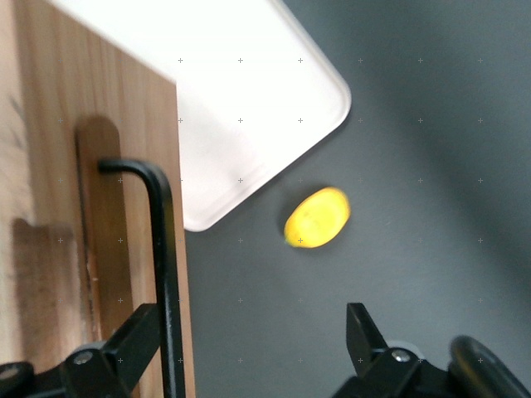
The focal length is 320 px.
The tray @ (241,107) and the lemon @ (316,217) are seventeen centimetres apart.
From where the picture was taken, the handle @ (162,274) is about sixteen centimetres away.
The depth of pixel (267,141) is forty centimetres.
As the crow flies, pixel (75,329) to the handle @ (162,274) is four centimetres.
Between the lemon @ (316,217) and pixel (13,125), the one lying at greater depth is the lemon @ (316,217).
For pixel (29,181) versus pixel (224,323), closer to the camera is pixel (29,181).
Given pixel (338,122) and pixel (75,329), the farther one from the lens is pixel (338,122).
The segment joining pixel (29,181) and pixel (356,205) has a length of thirty-four centimetres.
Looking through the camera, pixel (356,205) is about forty centimetres away.
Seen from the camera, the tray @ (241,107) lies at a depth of forty centimetres.
